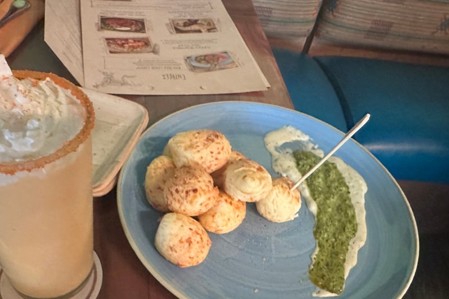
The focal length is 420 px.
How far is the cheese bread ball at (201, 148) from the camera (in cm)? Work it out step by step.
Edge pixels: (167, 143), (230, 155)
Real size ~ 9.2 cm
Size in the image = sqrt((230 - 167)**2 + (155 - 143)**2) = 64 px
Depth = focal length * real size / size in the image = 420 * 9.2 / 64 = 60.4 cm
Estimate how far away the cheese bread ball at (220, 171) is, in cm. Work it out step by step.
Edge pixels: (240, 152), (214, 184)
Real size ~ 6.0 cm
Size in the image = sqrt((240 - 214)**2 + (184 - 152)**2) = 41 px
Depth = focal length * real size / size in the image = 420 * 6.0 / 41 = 61.5 cm
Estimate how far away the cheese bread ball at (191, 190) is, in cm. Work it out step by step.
Edge pixels: (163, 191), (219, 191)
Real size ~ 7.1 cm
Size in the image = 219 - 163 = 56 px
Depth = focal length * real size / size in the image = 420 * 7.1 / 56 = 53.2 cm
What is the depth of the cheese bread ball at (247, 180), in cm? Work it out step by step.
Edge pixels: (222, 179), (272, 179)
Real size ~ 6.8 cm
Size in the image = 272 - 222 = 50 px
Depth = focal length * real size / size in the image = 420 * 6.8 / 50 = 57.1 cm
